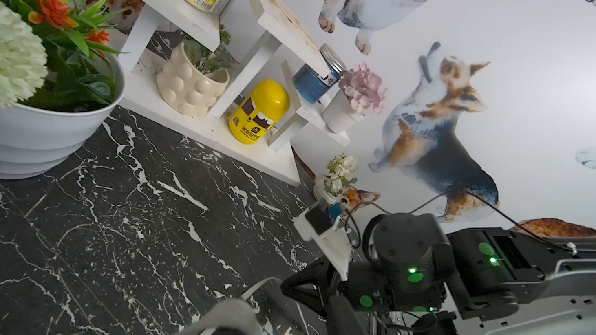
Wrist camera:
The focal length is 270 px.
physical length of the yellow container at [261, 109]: 13.0 cm
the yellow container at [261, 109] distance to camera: 50.1 cm
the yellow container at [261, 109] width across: 6.7 cm
